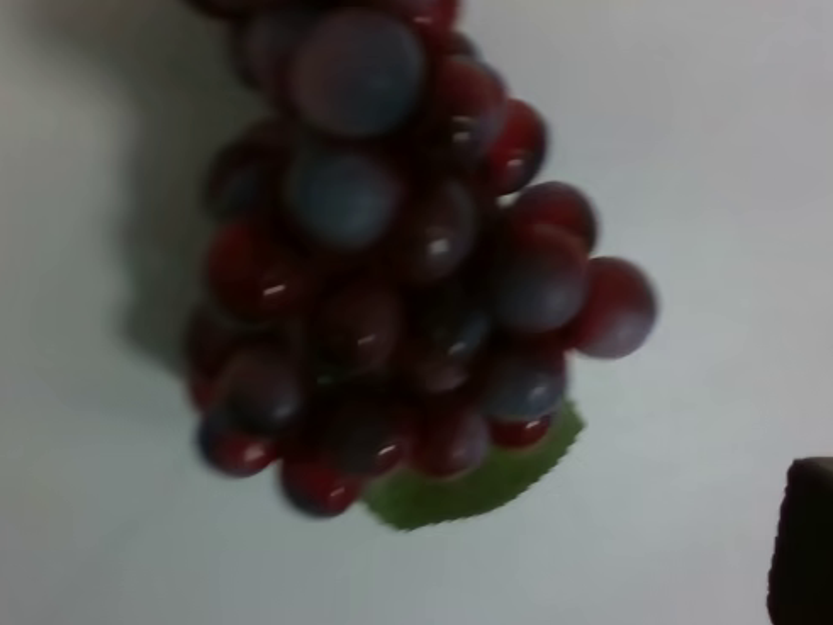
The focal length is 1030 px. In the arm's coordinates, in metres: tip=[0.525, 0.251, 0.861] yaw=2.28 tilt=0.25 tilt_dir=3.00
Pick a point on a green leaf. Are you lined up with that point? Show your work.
Green leaf: pixel (479, 484)
Where the gripper would land: (256, 352)
Gap right in the picture ≈ 0.053 m
Gap up in the picture ≈ -0.043 m
Picture right, in the arm's axes = (cos(yaw), sin(yaw)) = (cos(2.28), sin(2.28)) = (-0.651, 0.759)
Picture up, in the arm's axes = (-sin(yaw), cos(yaw)) = (-0.759, -0.651)
Move = gap right * picture right + gap up * picture up = 0.053 * (-0.651, 0.759) + (-0.043) * (-0.759, -0.651) = (-0.002, 0.068) m
New position = tip + move = (0.525, 0.251) + (-0.002, 0.068) = (0.523, 0.319) m
Distance to move = sqrt((-0.002)^2 + 0.068^2) = 0.068 m
Lined up (within 0.02 m)? 0.068 >= 0.02, so no
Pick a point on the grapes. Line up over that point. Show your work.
Grapes: pixel (385, 238)
Where the gripper would land: (256, 352)
Gap right in the picture ≈ 0.019 m
Gap up in the picture ≈ 0.026 m
Picture right, in the arm's axes = (cos(yaw), sin(yaw)) = (cos(2.28), sin(2.28)) = (-0.651, 0.759)
Picture up, in the arm's axes = (-sin(yaw), cos(yaw)) = (-0.759, -0.651)
Move = gap right * picture right + gap up * picture up = 0.019 * (-0.651, 0.759) + 0.026 * (-0.759, -0.651) = (-0.032, -0.003) m
New position = tip + move = (0.525, 0.251) + (-0.032, -0.003) = (0.493, 0.248) m
Distance to move = sqrt((-0.032)^2 + (-0.003)^2) = 0.032 m
Already lined up (within 0.02 m)? 0.032 >= 0.02, so no
